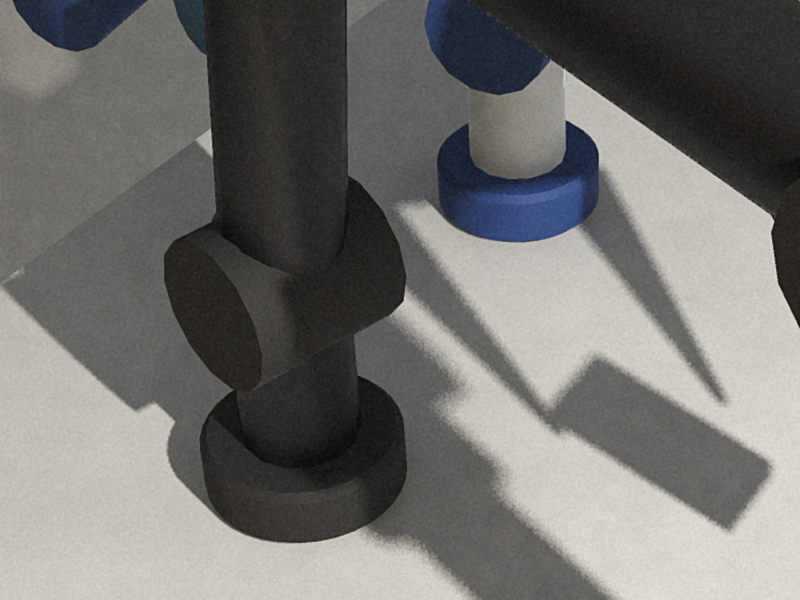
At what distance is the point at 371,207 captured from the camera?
3.384 feet

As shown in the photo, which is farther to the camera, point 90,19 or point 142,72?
point 142,72

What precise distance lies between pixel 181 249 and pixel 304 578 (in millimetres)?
181

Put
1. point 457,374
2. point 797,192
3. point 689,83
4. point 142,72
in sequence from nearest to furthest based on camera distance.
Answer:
point 797,192 → point 689,83 → point 457,374 → point 142,72

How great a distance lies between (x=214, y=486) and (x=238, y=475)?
0.063ft

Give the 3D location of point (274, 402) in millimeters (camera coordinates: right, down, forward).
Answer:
(-62, 51, 1057)

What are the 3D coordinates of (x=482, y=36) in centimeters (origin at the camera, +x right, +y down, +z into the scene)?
(4.7, -14.9, 120.5)

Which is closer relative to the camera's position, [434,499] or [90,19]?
[434,499]

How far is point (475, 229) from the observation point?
1282 mm

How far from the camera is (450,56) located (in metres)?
1.224

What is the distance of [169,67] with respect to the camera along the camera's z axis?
3248mm

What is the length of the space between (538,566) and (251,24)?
326 mm

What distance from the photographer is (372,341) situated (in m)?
1.215

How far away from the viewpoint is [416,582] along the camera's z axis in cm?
106.3

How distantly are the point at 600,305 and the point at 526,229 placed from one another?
2.89 inches

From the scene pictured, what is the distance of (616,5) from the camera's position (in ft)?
2.316

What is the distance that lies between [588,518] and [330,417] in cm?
14.4

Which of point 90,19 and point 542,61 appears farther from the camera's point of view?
point 90,19

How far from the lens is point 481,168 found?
4.210 feet

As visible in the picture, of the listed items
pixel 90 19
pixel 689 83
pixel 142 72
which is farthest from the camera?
pixel 142 72

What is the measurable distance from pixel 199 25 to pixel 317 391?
23.1cm

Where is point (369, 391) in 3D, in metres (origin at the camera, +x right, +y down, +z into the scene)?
(-0.016, 0.049, 1.127)

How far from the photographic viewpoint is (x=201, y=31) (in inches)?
45.68
